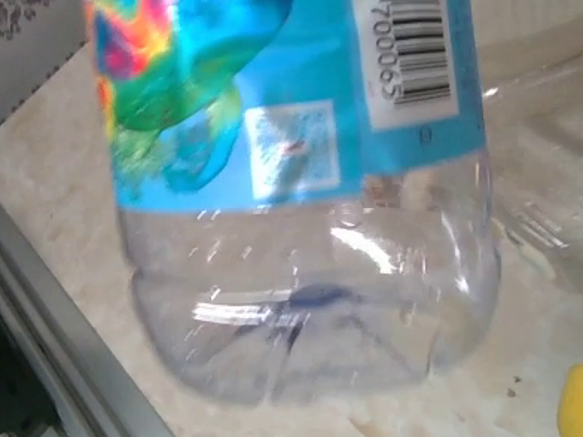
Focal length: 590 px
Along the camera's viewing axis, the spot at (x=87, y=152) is 22.2 in out.
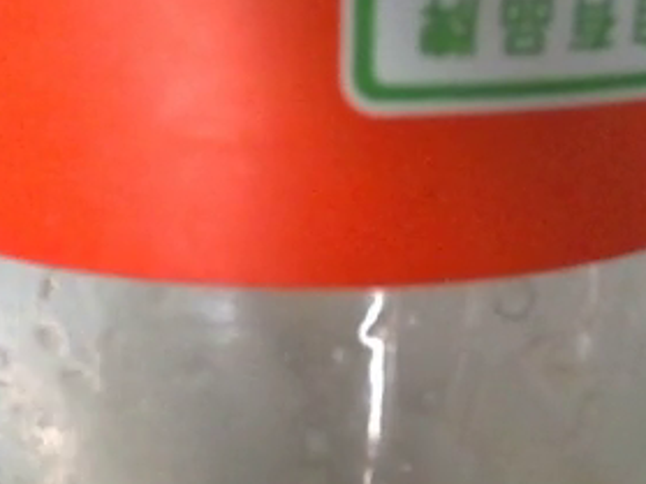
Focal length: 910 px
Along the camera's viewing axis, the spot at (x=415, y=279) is 2.1 in out.
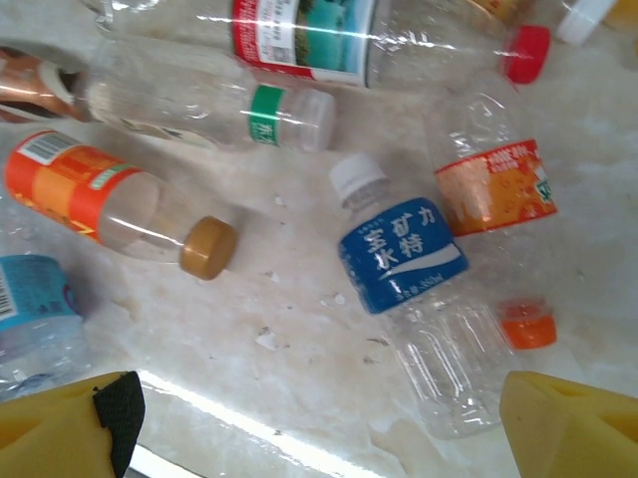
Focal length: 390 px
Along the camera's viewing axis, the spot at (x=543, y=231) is 8.0 in out.
